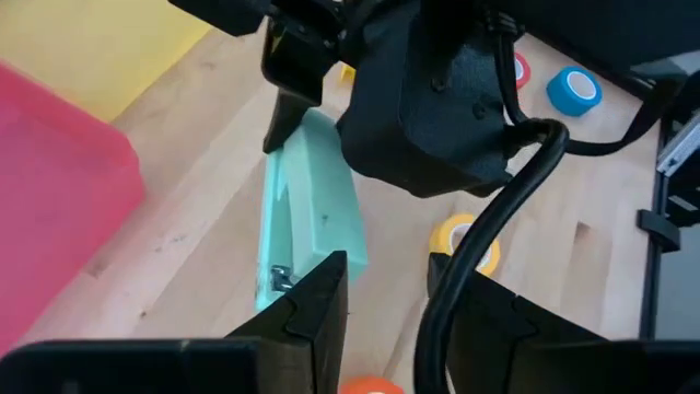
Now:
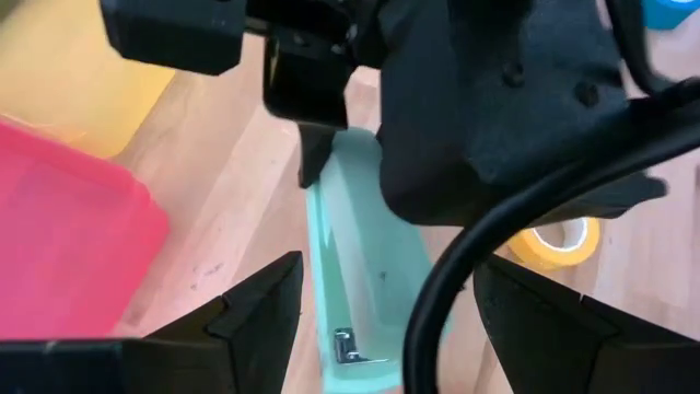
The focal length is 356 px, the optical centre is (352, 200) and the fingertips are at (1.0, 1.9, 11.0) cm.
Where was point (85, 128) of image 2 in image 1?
[83, 95]
